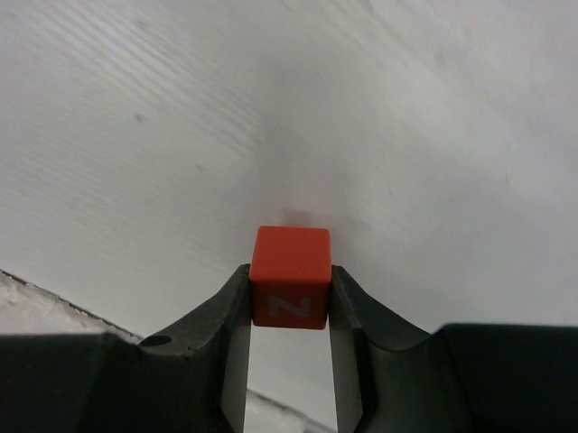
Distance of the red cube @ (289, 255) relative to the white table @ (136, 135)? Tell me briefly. Looks like 81 millimeters.
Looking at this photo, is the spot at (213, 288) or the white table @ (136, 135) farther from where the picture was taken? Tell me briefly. Looks like the spot at (213, 288).
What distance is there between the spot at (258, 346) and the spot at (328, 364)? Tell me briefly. About 40 millimeters apart.
